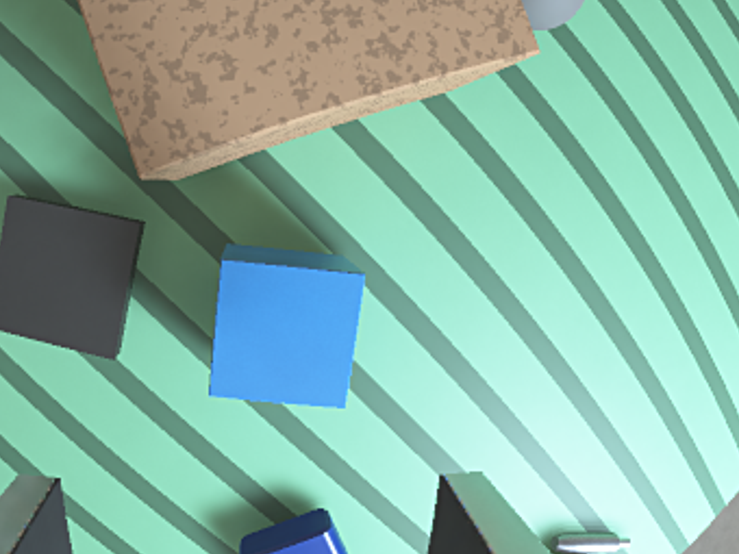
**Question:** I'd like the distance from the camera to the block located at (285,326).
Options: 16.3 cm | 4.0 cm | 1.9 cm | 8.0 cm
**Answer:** 16.3 cm

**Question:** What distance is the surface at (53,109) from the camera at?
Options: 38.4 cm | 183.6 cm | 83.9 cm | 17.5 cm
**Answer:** 17.5 cm

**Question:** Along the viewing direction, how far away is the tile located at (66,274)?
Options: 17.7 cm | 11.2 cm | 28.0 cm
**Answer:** 17.7 cm

